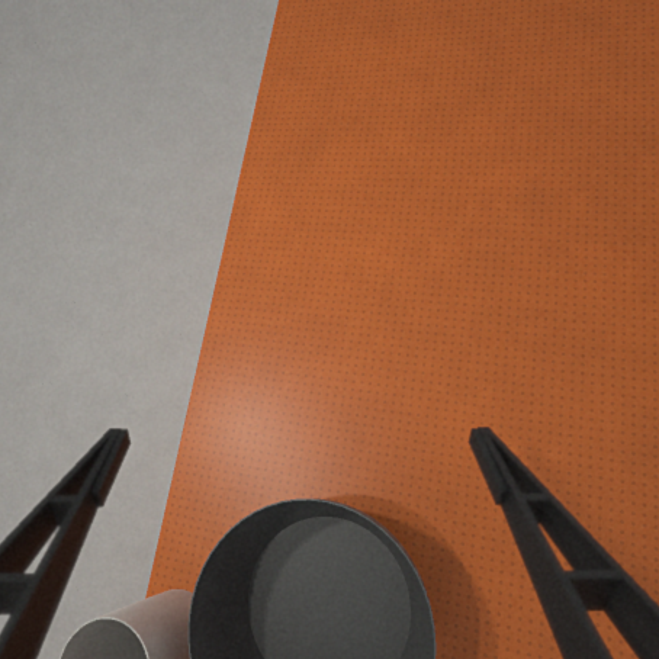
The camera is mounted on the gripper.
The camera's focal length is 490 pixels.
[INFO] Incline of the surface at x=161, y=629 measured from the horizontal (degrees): 90
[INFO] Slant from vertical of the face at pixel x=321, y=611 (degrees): 90
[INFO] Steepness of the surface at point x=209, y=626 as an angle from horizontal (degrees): 85
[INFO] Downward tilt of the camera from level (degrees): 70
